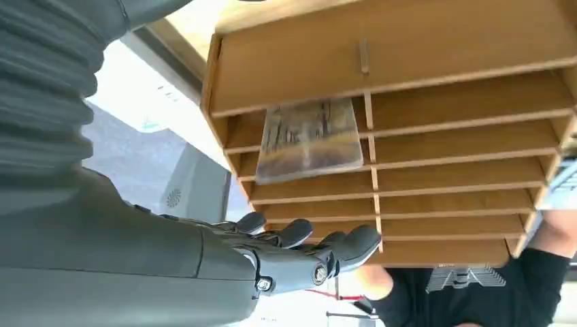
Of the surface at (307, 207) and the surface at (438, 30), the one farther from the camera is the surface at (307, 207).
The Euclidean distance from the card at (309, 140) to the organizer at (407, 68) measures 6.0 cm.
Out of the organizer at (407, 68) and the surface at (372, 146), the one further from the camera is the surface at (372, 146).
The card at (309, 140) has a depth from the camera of 15.4 cm.
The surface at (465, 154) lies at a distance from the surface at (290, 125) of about 10.3 cm.
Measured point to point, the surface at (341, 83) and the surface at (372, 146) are 4.6 cm apart.
